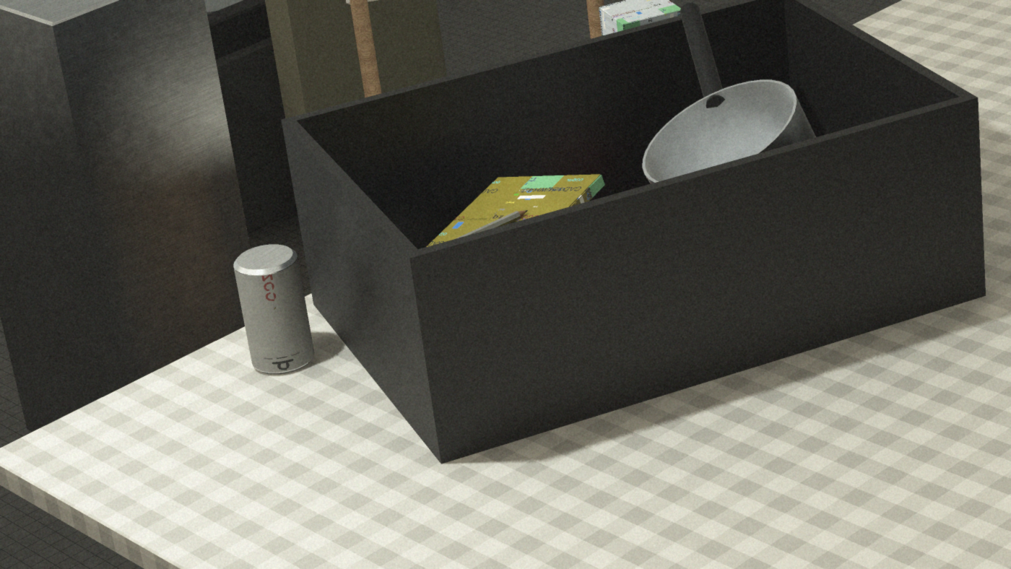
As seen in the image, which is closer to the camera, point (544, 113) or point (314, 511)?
point (314, 511)

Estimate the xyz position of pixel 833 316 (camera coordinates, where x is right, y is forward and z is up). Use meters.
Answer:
(0.327, 2.472, -0.032)

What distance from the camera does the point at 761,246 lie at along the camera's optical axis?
2408 millimetres

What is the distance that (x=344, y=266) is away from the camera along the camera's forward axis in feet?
8.254

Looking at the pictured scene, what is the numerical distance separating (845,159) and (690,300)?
20.3 centimetres

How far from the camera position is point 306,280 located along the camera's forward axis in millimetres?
4641

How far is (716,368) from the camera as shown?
2442 millimetres

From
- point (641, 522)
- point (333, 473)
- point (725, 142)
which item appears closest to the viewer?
point (641, 522)

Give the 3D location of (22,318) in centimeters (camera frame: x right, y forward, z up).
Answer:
(-79.7, 408.5, -5.5)

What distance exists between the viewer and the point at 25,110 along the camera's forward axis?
12.430 ft

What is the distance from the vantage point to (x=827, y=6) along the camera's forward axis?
18.335ft

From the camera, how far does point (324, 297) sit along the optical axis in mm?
2642

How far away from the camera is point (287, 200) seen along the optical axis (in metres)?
4.903

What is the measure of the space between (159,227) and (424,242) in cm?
122.3

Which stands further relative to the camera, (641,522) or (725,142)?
(725,142)

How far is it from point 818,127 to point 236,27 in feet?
7.124

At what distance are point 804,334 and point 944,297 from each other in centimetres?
16.0

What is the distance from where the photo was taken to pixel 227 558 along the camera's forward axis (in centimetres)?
225.9

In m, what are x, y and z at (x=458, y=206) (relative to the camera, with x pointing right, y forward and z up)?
(-0.051, 2.711, 0.085)

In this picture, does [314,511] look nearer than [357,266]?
Yes

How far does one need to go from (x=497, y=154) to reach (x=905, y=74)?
45.6 cm

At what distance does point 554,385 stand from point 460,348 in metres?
0.112

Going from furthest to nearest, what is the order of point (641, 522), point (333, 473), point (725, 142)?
1. point (725, 142)
2. point (333, 473)
3. point (641, 522)
